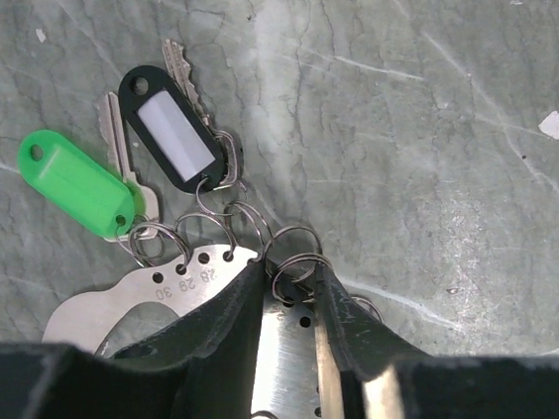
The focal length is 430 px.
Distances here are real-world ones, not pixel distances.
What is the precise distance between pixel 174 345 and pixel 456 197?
0.114 m

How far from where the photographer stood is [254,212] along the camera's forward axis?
0.516 feet

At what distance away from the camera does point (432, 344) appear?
0.160 metres

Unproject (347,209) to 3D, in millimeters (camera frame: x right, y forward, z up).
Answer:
(25, 155, 0)

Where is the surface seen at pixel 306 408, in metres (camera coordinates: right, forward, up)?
(0.011, 0.166, -0.079)

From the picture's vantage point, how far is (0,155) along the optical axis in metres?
0.162

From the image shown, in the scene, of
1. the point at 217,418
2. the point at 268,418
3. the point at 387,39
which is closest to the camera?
the point at 217,418

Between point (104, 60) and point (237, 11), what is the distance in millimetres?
49

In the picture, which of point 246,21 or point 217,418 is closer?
point 217,418

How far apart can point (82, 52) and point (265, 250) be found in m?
0.094

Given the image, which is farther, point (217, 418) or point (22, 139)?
point (22, 139)

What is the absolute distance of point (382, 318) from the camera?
15.8cm

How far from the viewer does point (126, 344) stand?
0.169m

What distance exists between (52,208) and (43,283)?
30 mm

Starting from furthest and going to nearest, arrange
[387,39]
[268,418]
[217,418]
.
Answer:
1. [268,418]
2. [387,39]
3. [217,418]

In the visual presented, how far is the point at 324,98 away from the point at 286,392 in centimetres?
11.2

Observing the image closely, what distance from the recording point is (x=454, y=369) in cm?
3.2

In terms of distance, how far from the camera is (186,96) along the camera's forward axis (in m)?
0.152

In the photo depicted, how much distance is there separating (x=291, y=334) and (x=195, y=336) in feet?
0.272

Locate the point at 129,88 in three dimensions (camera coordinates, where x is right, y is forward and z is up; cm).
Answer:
(-5.2, 15.2, 4.2)

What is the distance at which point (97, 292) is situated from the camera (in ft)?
0.546

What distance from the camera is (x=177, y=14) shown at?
150 millimetres
